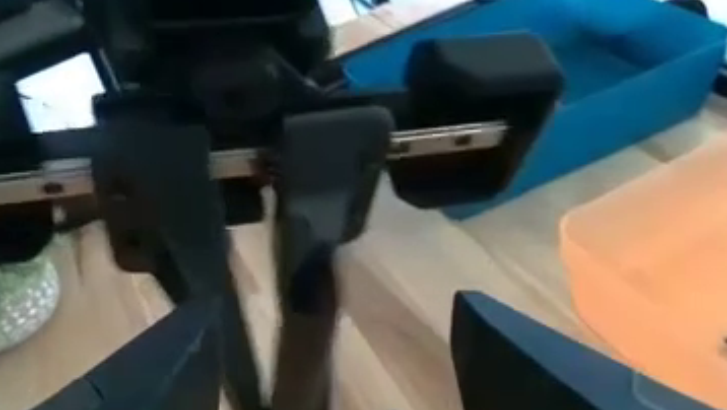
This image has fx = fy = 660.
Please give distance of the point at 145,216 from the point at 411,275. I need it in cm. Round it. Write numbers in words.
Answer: Thirty-three centimetres.
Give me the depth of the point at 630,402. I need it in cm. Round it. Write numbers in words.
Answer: Seven centimetres.
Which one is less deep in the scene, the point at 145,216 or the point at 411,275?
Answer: The point at 145,216.
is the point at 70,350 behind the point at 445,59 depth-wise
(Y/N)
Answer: Y.
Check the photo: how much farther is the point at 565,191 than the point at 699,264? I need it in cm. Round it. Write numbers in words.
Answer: Eight centimetres.
